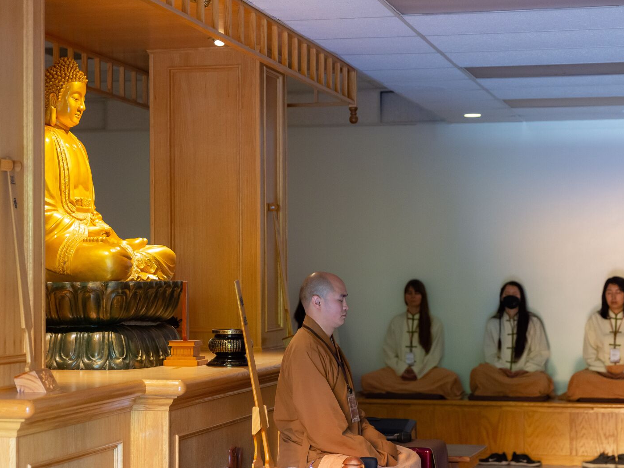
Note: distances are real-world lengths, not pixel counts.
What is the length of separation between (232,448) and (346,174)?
478cm

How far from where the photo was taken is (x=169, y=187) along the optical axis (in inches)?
202

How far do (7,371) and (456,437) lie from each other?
197 inches

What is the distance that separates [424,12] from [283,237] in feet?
4.73

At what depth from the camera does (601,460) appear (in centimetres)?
711

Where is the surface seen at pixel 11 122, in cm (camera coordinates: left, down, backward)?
(88, -32, -300)

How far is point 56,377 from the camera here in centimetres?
362

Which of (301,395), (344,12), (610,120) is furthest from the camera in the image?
(610,120)

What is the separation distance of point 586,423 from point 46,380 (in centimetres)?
512

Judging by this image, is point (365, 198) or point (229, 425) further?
point (365, 198)

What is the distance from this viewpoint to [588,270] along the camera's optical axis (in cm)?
794

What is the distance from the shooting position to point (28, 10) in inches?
121

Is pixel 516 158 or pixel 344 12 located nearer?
pixel 344 12

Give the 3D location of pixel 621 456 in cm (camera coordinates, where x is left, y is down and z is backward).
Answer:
(-218, 157, -710)

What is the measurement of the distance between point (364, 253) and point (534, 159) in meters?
1.56

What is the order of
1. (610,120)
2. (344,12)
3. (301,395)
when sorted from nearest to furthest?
(301,395)
(344,12)
(610,120)

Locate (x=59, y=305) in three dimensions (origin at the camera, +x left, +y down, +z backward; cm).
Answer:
(98, 28, -398)

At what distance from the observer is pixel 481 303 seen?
812 centimetres

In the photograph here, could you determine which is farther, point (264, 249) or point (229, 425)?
point (264, 249)

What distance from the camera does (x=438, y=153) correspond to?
8.19 metres

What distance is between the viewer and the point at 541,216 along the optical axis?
8.03m

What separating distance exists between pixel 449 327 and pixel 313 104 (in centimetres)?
309

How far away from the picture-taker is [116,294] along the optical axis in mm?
4001
